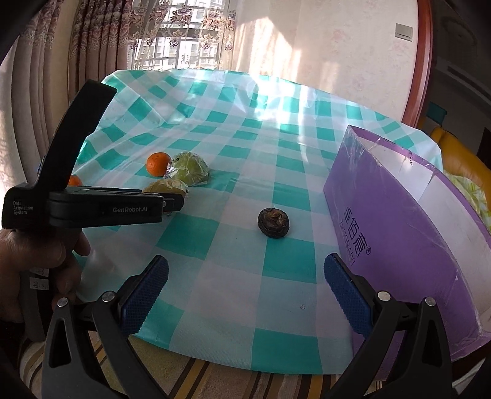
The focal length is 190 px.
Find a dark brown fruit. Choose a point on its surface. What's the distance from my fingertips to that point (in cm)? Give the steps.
Where the fingertips would meet: at (248, 256), depth ≈ 12.9 cm
Dark brown fruit: at (273, 222), depth ≈ 20.3 cm
Forward = object depth - fingertip depth = 20.3 - 12.9 = 7.4 cm
Right of the fingertips ≈ 2.8 cm
Down from the fingertips ≈ -1.7 cm
Straight-line distance = √(forward² + right² + down²) = √(7.4² + 2.8² + (-1.7)²) = 8.1 cm
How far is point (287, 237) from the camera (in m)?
0.215
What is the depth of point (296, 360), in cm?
10.8
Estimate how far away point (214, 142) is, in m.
0.405
